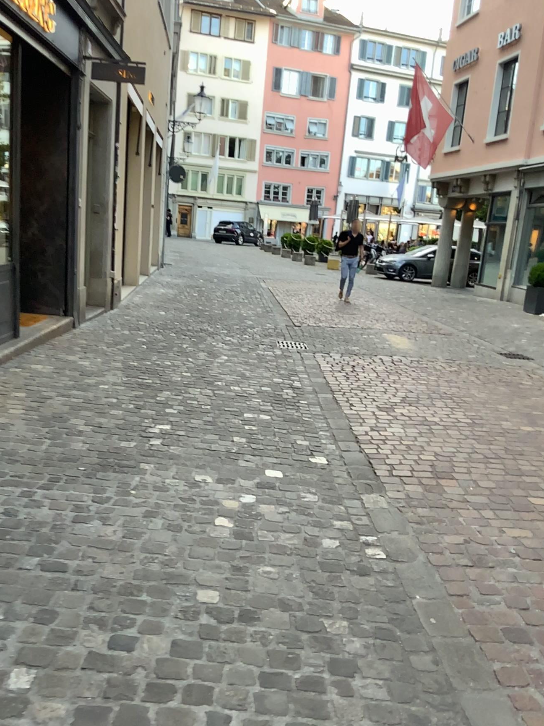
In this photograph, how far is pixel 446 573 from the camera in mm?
2772

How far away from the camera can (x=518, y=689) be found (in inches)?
81.7

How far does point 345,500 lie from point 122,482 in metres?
1.14

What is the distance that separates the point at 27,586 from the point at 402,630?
4.30ft

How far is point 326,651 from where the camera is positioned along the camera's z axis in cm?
217

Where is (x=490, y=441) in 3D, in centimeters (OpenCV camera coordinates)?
(146, 53, 449)

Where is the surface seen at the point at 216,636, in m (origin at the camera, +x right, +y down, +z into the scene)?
(-0.18, 0.89, 2.17)

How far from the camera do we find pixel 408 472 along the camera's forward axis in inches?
153

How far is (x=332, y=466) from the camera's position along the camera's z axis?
3.91 m

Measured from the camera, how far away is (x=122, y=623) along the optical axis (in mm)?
2171

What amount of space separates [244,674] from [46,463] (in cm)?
184

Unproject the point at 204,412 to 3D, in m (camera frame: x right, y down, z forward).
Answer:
(-0.48, 0.35, 4.67)

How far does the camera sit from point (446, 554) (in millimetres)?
2932

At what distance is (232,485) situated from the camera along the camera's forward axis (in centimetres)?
346

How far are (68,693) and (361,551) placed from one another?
4.67 feet

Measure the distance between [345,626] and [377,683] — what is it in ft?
0.96

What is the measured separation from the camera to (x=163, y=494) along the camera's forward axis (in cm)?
324
